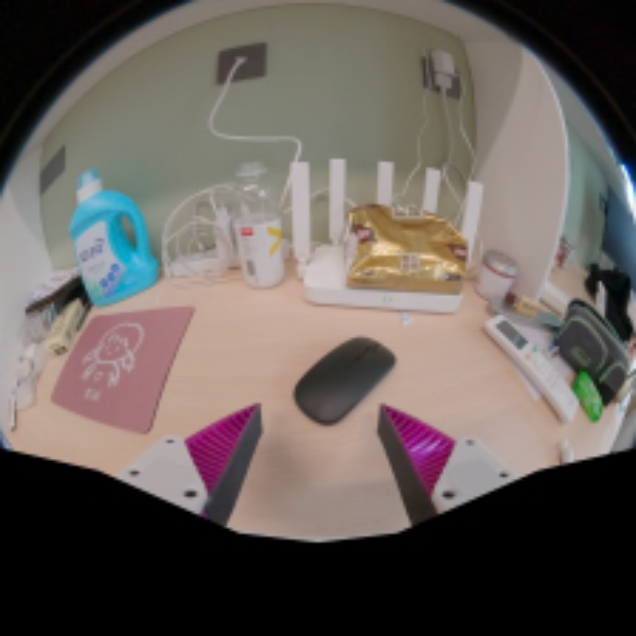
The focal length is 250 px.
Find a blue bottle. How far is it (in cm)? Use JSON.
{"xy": [114, 271], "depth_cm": 33.1}
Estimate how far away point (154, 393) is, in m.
0.22
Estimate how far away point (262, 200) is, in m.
0.29
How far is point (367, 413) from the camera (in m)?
0.21
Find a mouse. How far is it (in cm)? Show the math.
Location: (344, 376)
Endpoints: (322, 358), (363, 398)
Size in the image = √((363 − 322)² + (398 − 358)²) = 57 px
Actual size ≈ 5.4 cm
Distance = focal length × actual size / size in the image = 250 × 5.4 / 57 = 23.7 cm
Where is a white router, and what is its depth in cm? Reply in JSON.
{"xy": [322, 271], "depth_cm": 34.6}
